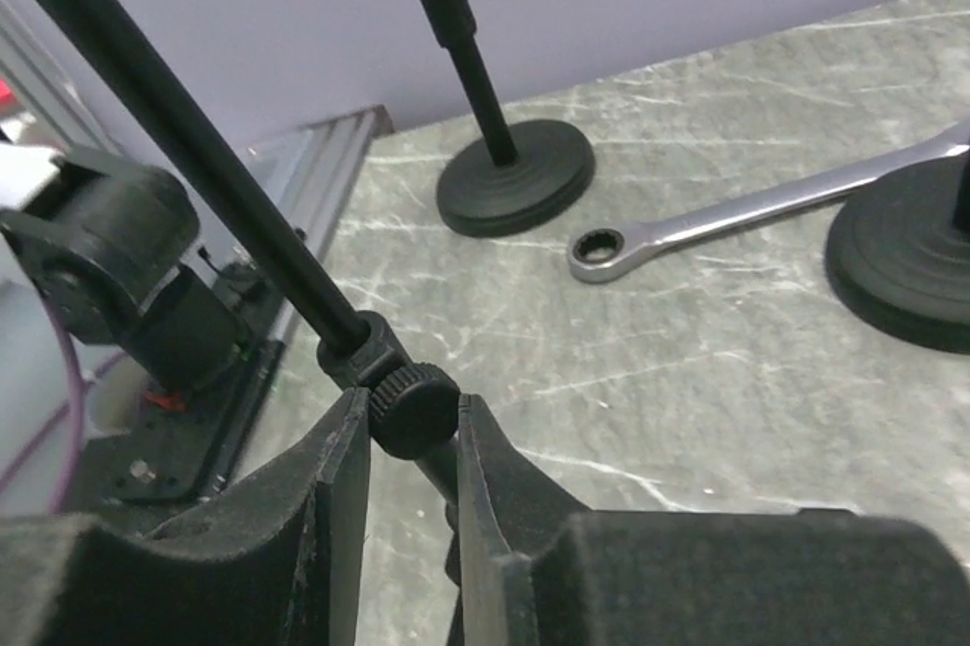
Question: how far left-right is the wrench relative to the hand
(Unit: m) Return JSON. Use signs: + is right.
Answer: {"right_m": 0.103}

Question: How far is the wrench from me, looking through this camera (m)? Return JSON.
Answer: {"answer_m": 0.372}

